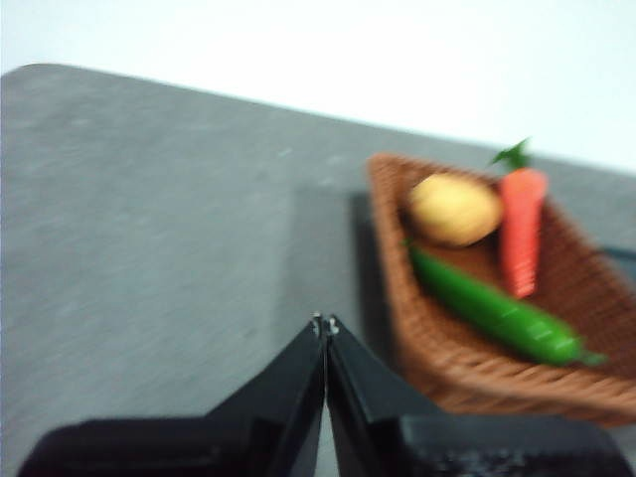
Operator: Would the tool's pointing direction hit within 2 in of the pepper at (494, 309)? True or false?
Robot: false
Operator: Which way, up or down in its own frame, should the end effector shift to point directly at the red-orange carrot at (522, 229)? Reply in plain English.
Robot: To aim directly at the red-orange carrot at (522, 229), the end effector must shift, in its own frame, down.
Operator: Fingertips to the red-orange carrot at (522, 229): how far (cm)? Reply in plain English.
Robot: The gap between the jaw tips and the red-orange carrot at (522, 229) is about 33.4 cm.
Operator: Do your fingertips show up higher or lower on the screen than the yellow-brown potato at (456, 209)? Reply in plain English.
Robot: In the photo, the fingertips appear lower than the yellow-brown potato at (456, 209).
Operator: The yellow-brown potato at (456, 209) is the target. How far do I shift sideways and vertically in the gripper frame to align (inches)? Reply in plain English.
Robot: The sideways and vertical offset from the gripper's axis to the yellow-brown potato at (456, 209) is 4.5 in right and 1.7 in down.
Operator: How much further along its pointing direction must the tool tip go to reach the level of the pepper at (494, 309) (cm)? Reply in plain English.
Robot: The approach depth from the fingertips to the pepper at (494, 309) is about 16.5 cm.
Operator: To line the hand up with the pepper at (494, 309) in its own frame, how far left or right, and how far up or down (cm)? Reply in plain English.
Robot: The alignment correction needed for the pepper at (494, 309) in the gripper's frame is 11.8 cm right and 8.6 cm down.
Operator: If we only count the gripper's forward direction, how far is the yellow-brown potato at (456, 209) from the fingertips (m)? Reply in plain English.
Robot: To be level with the yellow-brown potato at (456, 209), the gripper must still advance 0.265 m.
